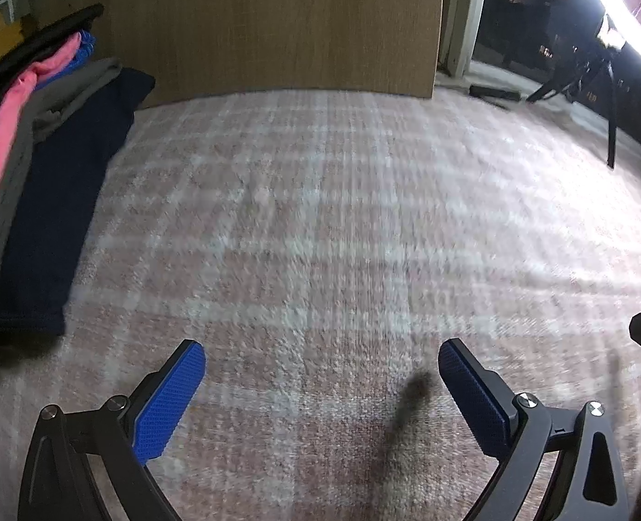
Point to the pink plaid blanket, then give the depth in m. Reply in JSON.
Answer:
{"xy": [326, 222], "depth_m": 0.158}

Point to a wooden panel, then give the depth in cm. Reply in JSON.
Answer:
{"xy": [271, 15], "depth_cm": 19.6}

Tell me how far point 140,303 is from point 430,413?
6.01 inches

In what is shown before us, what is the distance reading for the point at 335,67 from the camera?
241mm

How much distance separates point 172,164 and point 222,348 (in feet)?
0.510

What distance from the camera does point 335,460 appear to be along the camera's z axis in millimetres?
93

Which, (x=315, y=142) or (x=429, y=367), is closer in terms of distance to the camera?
(x=429, y=367)

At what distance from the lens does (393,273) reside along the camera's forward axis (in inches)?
5.49

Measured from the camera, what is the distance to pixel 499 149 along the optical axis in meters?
0.208

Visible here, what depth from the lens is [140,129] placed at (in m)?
0.236

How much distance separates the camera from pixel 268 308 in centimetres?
13.0

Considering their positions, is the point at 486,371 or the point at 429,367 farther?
the point at 429,367

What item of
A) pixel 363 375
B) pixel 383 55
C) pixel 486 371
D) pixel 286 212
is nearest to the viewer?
pixel 486 371

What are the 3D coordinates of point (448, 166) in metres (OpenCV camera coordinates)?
(0.096, -0.070, 0.188)

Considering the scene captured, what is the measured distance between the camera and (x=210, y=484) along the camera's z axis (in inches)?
3.33

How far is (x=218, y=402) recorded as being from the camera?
0.105 m

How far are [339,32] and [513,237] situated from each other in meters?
0.241

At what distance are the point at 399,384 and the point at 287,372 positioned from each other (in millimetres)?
48

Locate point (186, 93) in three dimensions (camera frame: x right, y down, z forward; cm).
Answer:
(-15.8, -19.4, 26.2)

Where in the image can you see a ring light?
(639, 6)
